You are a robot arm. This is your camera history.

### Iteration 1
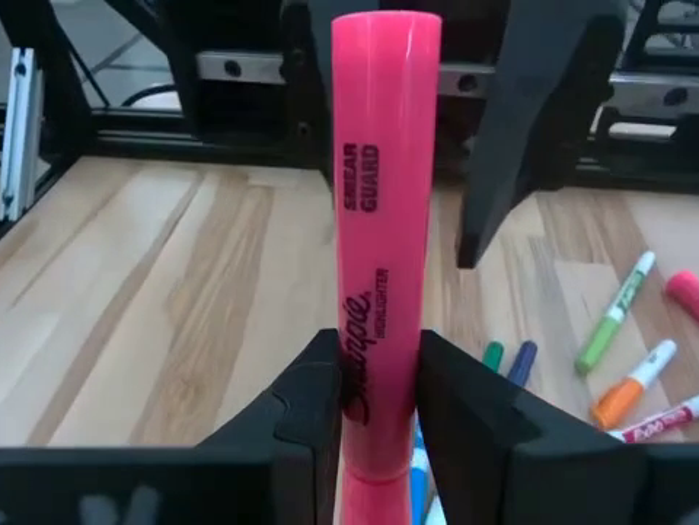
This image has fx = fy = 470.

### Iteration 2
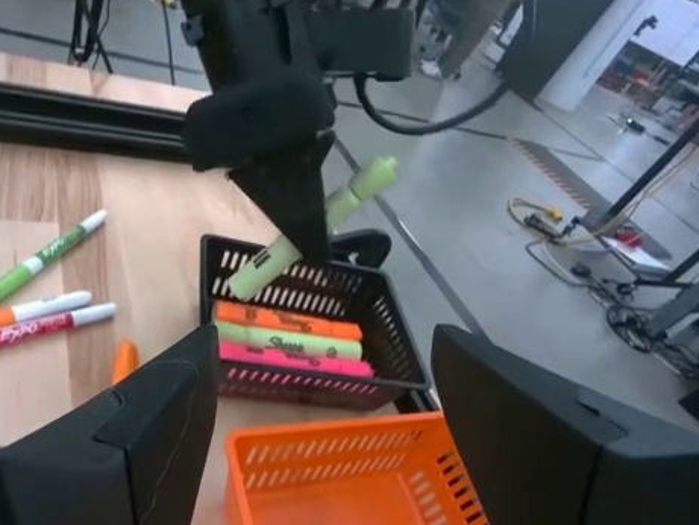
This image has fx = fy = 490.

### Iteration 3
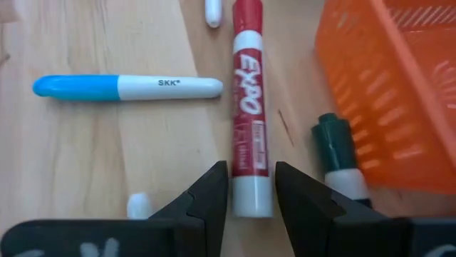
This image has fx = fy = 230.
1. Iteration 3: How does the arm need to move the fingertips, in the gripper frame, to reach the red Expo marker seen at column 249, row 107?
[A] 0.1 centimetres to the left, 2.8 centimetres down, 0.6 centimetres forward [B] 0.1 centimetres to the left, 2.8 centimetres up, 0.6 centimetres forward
B
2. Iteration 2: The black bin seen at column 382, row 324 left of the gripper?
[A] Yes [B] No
B
